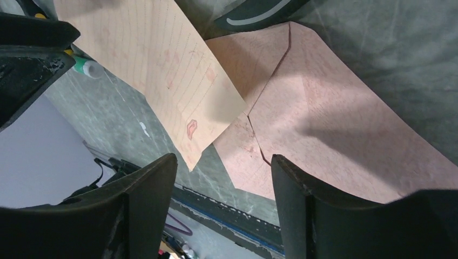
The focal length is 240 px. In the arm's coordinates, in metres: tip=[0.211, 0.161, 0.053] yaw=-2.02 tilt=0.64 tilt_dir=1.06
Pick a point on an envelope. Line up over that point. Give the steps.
Envelope: pixel (315, 118)
Going straight down, the gripper lands at: (260, 119)
Offset right in the picture: about 0.037 m
Offset up in the picture: about 0.021 m
Picture right, in the arm's axes = (cos(yaw), sin(yaw)) = (cos(-2.02), sin(-2.02)) = (-0.434, -0.901)
Picture up, in the arm's axes = (-sin(yaw), cos(yaw)) = (0.901, -0.434)
Move = offset right * picture right + offset up * picture up = 0.037 * (-0.434, -0.901) + 0.021 * (0.901, -0.434) = (0.003, -0.042) m
Goal = tip + move = (0.211, 0.161) + (0.003, -0.042) = (0.214, 0.119) m
Length of the move = sqrt(0.003^2 + (-0.042)^2) = 0.042 m
Lined up already (within 0.02 m)? 0.042 >= 0.02, so no
